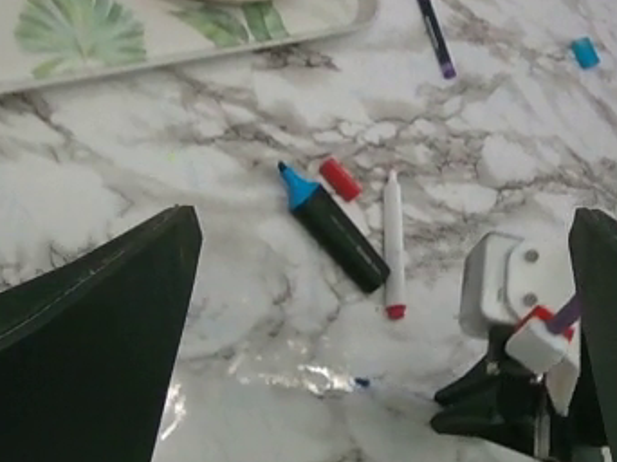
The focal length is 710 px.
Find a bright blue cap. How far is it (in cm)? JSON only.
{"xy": [583, 49], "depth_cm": 75.9}
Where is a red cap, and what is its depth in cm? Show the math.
Pixel: (340, 177)
Edges: (325, 163), (355, 197)
Size in the image = sqrt((355 - 325)^2 + (197 - 163)^2) = 45 px
Actual size ≈ 3.0 cm
Distance from the camera = focal length * actual size / size in the image = 710 * 3.0 / 45 = 47.3 cm
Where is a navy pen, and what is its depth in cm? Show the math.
Pixel: (314, 208)
Edges: (278, 166), (380, 285)
Size in the image = sqrt((380 - 278)^2 + (285 - 166)^2) = 157 px
Actual size ≈ 9.8 cm
Distance from the camera = focal length * actual size / size in the image = 710 * 9.8 / 157 = 44.3 cm
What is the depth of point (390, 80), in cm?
55.0
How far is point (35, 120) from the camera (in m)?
0.361
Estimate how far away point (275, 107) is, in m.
0.465
